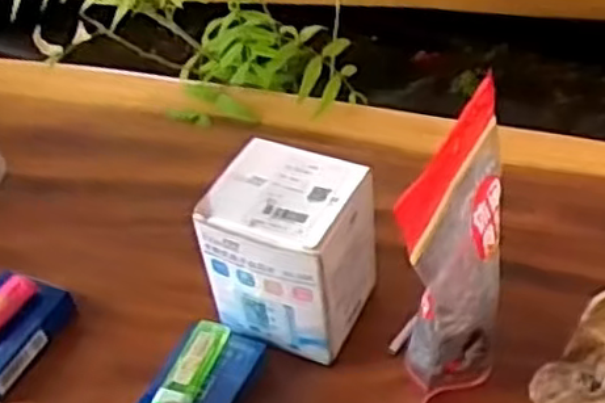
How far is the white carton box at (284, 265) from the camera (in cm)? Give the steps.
Opposite edges: (284, 143), (284, 350)
Actual size ≈ 13.7 cm
Apparent size = 350 - 143 = 207 px
Focal length ≈ 870 px
Distance from the camera = focal length × actual size / apparent size = 870 × 13.7 / 207 = 57.6 cm
